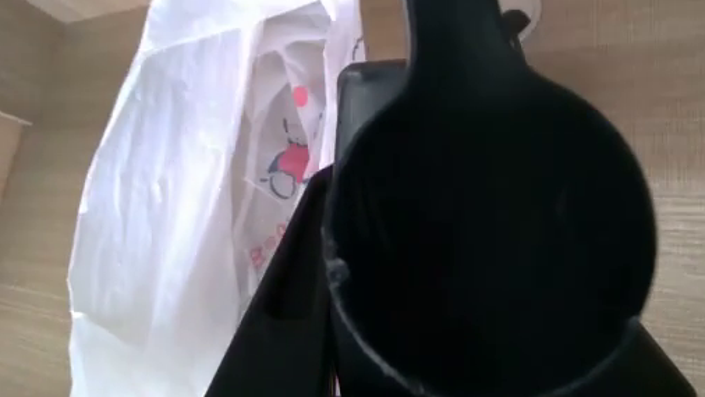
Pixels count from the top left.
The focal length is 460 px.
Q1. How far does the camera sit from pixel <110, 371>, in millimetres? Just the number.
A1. 318

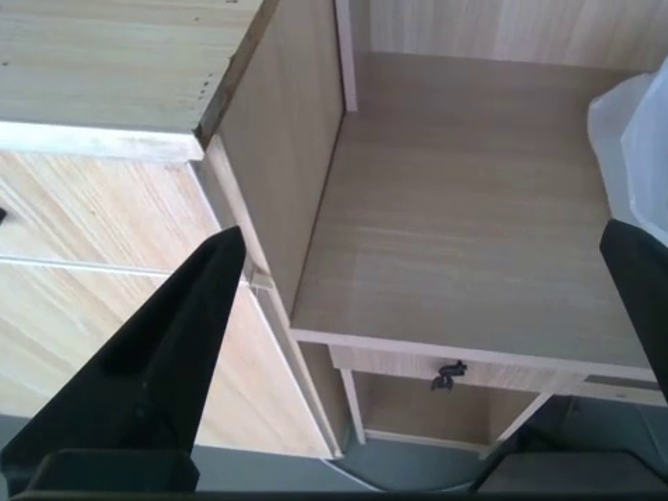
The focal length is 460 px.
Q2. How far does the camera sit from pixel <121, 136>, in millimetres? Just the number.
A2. 252

